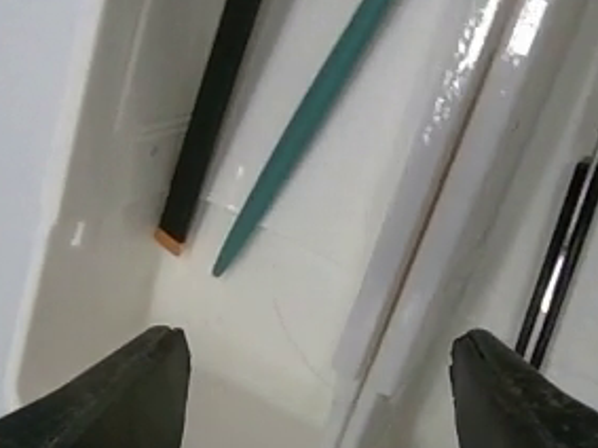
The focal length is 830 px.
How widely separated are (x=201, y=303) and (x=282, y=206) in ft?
0.155

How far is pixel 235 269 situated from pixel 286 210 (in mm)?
28

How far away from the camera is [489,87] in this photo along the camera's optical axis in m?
0.167

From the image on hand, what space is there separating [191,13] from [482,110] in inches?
3.88

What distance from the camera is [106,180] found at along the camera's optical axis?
0.232m

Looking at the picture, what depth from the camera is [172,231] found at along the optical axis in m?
0.269

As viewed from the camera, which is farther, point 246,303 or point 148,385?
point 246,303

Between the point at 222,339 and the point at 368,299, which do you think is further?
the point at 222,339

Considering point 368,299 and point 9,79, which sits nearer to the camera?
point 368,299

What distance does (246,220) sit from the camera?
26.0cm

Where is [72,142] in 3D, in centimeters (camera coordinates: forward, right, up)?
(21.1, -5.7, 2.0)

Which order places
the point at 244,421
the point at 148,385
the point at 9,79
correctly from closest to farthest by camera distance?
the point at 148,385
the point at 244,421
the point at 9,79

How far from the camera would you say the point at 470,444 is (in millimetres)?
128

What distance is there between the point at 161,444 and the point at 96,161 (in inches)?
4.29

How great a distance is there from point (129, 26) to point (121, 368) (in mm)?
117

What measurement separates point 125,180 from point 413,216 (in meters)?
0.098

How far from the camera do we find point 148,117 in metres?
0.237

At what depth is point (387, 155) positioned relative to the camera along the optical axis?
0.239 meters

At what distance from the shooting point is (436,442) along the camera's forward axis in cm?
25.4

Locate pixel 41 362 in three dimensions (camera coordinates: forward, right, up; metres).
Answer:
(0.246, -0.075, -0.041)

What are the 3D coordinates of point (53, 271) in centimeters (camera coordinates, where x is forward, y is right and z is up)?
(23.1, -6.7, -1.3)

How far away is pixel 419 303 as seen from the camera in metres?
0.184

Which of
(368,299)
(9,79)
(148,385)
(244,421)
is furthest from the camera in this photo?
(9,79)
